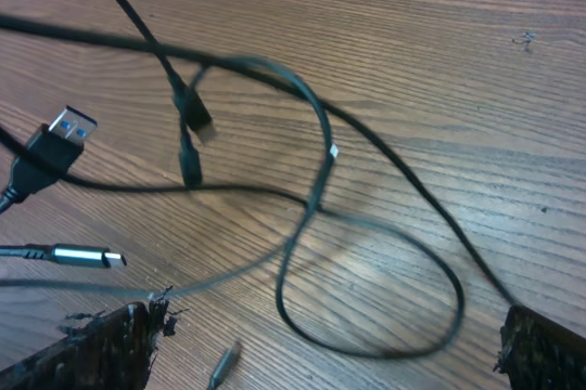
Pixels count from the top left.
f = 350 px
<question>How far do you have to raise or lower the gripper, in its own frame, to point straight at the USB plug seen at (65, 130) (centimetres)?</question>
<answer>The gripper should go 3.7 centimetres up.</answer>
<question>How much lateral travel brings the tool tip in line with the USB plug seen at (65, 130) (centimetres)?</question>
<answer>It's 10.5 centimetres left.</answer>
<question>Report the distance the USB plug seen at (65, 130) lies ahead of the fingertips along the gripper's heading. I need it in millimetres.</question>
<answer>62 millimetres.</answer>
